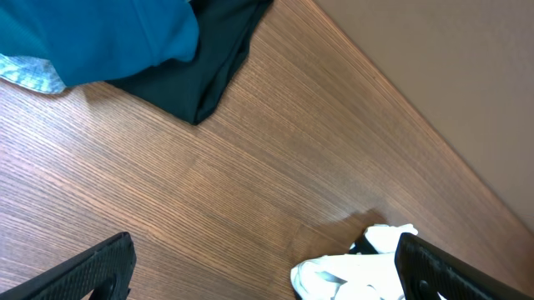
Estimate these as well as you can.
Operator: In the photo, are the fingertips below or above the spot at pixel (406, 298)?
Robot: Above.
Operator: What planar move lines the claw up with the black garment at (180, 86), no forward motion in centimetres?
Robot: 8.5 centimetres to the left, 1.3 centimetres up.
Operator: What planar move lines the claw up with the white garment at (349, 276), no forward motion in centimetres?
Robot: 10.1 centimetres to the right, 21.3 centimetres down.
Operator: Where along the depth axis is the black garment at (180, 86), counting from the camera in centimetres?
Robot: 26.4 centimetres.
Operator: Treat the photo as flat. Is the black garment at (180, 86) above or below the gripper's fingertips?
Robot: Above.
